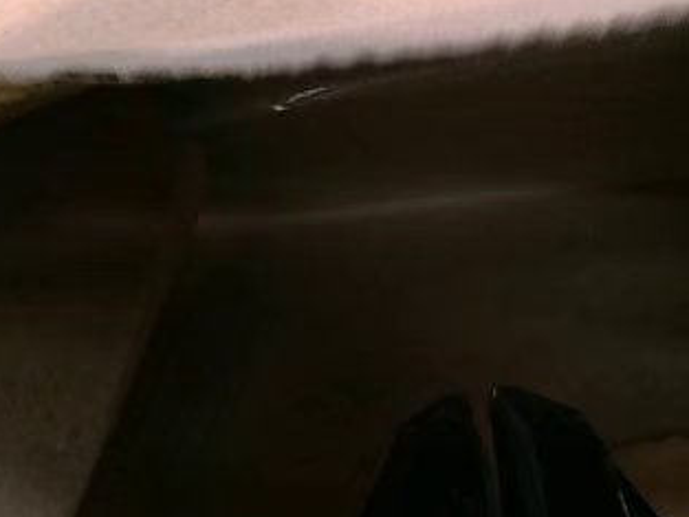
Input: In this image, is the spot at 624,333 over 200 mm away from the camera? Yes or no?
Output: no
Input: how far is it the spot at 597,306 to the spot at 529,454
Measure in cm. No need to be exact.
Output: 6 cm
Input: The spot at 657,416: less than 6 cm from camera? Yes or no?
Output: no
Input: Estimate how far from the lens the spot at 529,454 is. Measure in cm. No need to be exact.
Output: 8 cm
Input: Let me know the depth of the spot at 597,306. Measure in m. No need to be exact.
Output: 0.13 m
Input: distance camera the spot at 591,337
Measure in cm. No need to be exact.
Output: 13 cm
